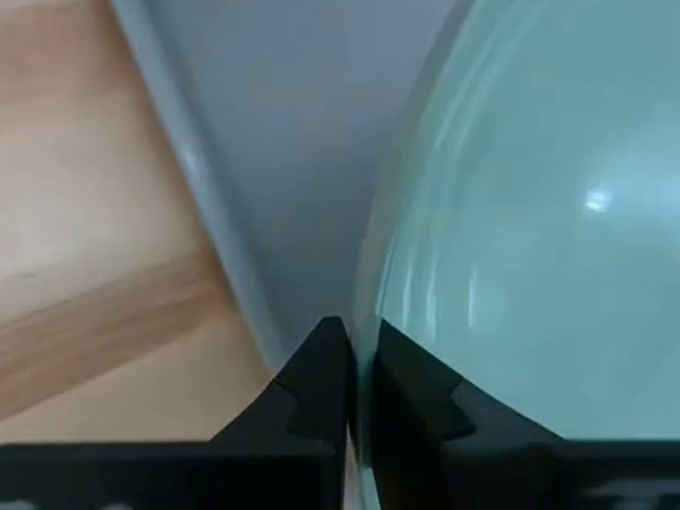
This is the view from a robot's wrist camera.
tray (x, y): 265,133
